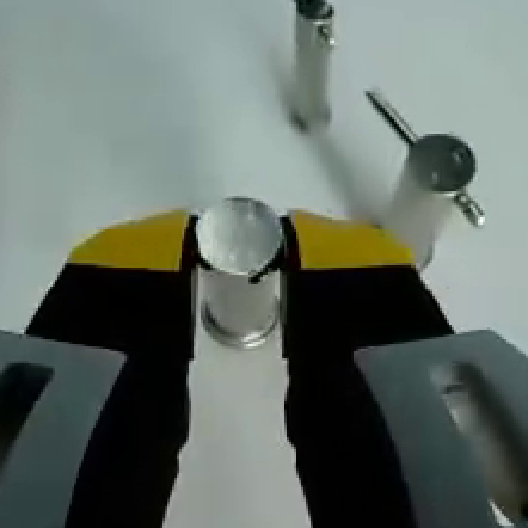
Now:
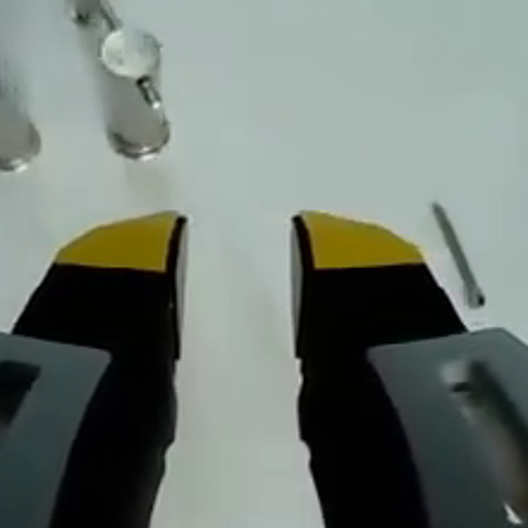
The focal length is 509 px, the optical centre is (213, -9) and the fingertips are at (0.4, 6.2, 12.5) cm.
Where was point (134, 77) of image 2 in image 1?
[450, 194]
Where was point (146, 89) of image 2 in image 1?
[464, 205]
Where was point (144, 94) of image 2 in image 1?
[462, 210]
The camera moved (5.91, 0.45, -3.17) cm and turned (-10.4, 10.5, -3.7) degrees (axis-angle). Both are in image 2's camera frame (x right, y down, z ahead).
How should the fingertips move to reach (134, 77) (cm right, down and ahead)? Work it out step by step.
Match in image 1: (450, 194)
Lens distortion: too large to triangulate
Depth by eye ~ 15.4 cm
Right of the camera = (x - centre x) * depth / focal length = (134 - 213) * 15.4 / 509 = -2.4 cm
Down from the camera = (y - centre y) * depth / focal length = (77 - (-9)) * 15.4 / 509 = 2.6 cm
Offset = (right, down, depth) - fingertips = (-2.4, 2.6, 15.4) - (0.4, 6.2, 12.5) = (-2.8, -3.6, 2.9) cm
Is that point where the fingertips would close? no
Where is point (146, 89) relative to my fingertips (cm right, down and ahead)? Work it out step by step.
Match in image 1: (464, 205)
Lens distortion: too large to triangulate
Depth by eye ~ 15.6 cm
Right of the camera = (x - centre x) * depth / focal length = (146 - 213) * 15.6 / 509 = -2.1 cm
Down from the camera = (y - centre y) * depth / focal length = (89 - (-9)) * 15.6 / 509 = 3.0 cm
Offset = (right, down, depth) - fingertips = (-2.1, 3.0, 15.6) - (0.4, 6.2, 12.5) = (-2.5, -3.2, 3.1) cm
Is that point where the fingertips would close? no
